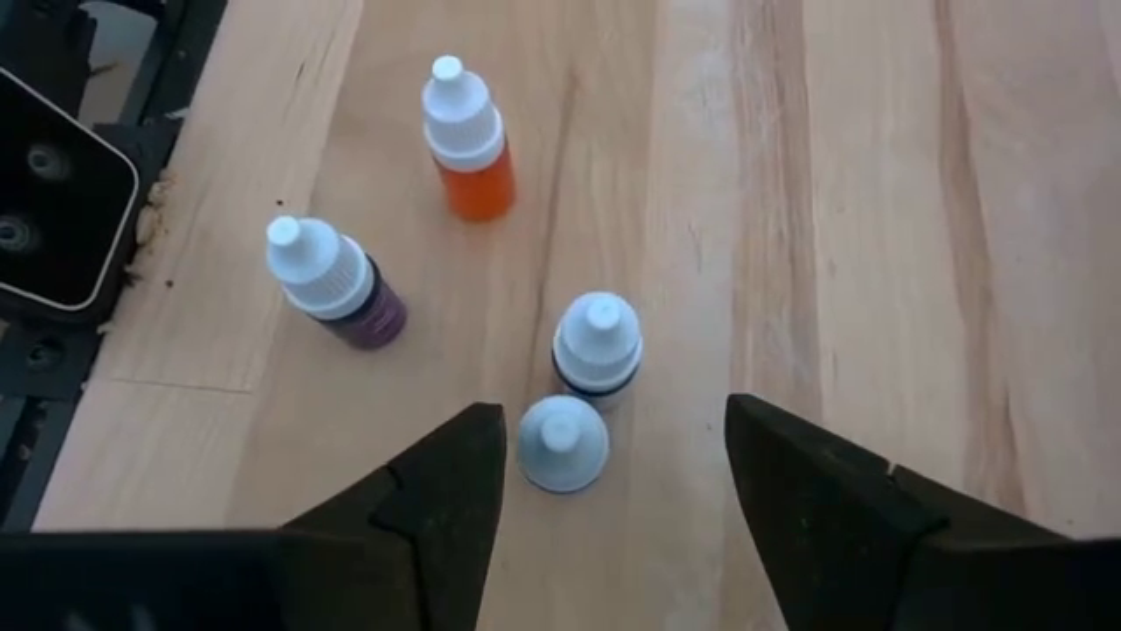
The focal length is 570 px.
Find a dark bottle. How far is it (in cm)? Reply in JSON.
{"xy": [598, 346], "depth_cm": 10.4}
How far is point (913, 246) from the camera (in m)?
0.15
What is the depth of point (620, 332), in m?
0.10
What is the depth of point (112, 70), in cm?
16.6
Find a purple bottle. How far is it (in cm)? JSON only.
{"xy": [337, 286], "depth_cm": 11.4}
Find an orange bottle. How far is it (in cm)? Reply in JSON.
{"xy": [468, 151], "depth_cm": 12.8}
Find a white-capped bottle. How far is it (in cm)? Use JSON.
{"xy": [561, 442], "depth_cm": 10.5}
